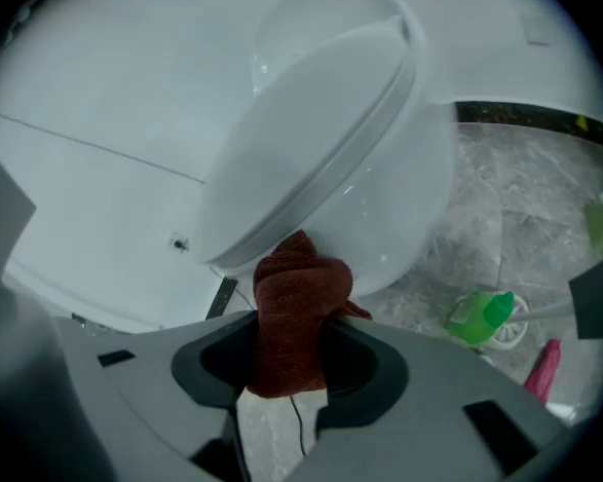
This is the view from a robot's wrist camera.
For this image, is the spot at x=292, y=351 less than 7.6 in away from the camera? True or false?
True.
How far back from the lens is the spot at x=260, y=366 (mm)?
In this image, the depth of the spot at x=260, y=366 is roughly 82 mm.
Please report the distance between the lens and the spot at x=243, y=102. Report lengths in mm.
The spot at x=243, y=102 is at a depth of 672 mm.
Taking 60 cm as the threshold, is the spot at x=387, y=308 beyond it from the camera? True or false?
False.
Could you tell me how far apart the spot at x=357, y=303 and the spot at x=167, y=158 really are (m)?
Straight-line distance, the spot at x=357, y=303 to the spot at x=167, y=158: 0.976 m.
